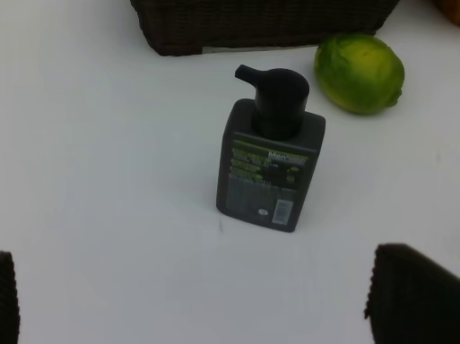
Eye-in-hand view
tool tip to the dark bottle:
9.1 inches
